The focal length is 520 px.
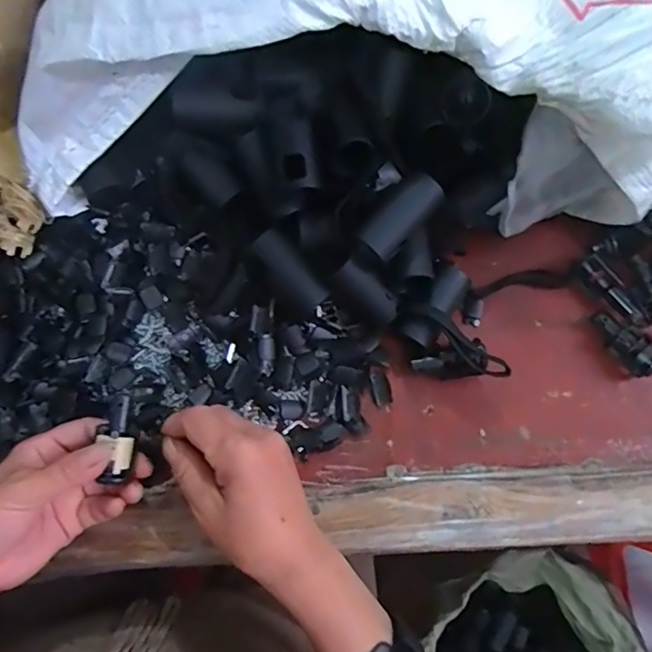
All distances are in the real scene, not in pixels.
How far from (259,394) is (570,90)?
0.912ft

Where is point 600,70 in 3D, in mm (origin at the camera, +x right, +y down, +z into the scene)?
(155, -144, 294)

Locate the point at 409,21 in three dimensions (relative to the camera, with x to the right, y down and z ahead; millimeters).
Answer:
(45, -164, 281)

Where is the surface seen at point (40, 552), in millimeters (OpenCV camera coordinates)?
(-169, 135, 310)

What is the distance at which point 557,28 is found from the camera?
30.1 centimetres

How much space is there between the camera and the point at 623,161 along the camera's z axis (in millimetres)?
311

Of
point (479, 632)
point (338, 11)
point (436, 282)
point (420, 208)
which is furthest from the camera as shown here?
point (479, 632)

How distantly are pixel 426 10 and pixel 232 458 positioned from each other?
0.26 m

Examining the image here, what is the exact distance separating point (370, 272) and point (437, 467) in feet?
0.49

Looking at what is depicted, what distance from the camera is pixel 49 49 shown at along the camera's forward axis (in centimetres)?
29.5

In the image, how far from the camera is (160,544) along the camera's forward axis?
348 millimetres

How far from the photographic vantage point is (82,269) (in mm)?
386

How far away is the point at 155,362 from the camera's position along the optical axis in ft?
1.25

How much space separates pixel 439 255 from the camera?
1.239 ft

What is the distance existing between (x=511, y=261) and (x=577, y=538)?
20.2cm

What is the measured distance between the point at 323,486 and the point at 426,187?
21.5cm

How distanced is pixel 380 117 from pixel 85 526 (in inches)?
13.19

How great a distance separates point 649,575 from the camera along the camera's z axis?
3.142ft

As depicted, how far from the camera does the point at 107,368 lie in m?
0.38

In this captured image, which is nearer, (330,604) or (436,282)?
(330,604)

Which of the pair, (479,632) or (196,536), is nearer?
(196,536)

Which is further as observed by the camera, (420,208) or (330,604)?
(420,208)

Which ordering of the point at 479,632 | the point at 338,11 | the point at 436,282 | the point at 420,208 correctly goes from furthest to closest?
the point at 479,632, the point at 436,282, the point at 420,208, the point at 338,11
